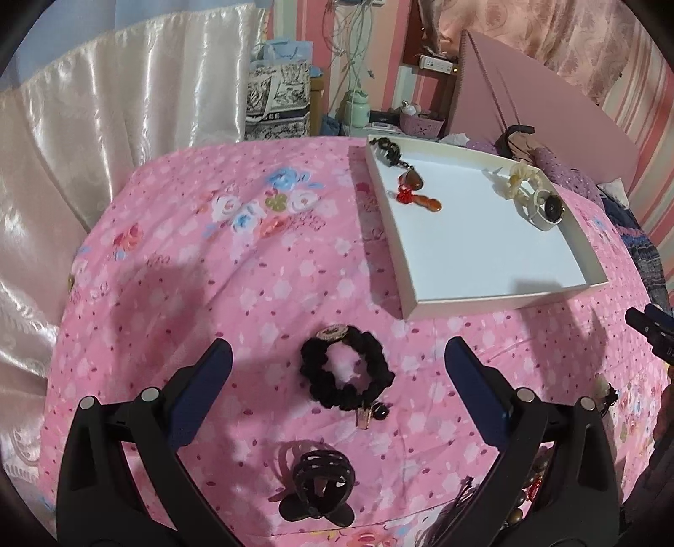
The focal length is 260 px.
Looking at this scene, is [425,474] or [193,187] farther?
[193,187]

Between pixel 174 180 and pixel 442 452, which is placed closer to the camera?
pixel 442 452

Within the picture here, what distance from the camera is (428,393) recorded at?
0.17 meters

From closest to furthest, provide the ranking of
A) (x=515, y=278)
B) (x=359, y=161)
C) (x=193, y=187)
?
(x=515, y=278) → (x=193, y=187) → (x=359, y=161)

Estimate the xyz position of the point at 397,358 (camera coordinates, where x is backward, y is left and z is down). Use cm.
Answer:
(-18.8, -4.7, 6.9)

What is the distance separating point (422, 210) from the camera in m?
0.28

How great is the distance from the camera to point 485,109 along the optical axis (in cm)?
84.9

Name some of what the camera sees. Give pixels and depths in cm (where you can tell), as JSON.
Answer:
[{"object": "curtain", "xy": [105, 139]}, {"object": "black scrunchie", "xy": [346, 370], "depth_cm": 18.0}, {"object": "bedspread", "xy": [261, 269], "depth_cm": 21.1}]

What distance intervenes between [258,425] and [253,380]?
0.109 ft

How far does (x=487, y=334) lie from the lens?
0.664 ft

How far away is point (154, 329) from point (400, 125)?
3.905 ft

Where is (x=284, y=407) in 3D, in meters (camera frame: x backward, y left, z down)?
(-0.160, 0.036, 0.096)

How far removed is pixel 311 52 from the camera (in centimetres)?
78.5

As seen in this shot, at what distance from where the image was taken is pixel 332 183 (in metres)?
0.29

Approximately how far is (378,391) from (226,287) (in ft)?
0.46

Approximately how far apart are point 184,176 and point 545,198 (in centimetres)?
52.9

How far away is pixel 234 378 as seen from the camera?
0.546ft

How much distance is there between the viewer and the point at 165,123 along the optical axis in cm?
35.6
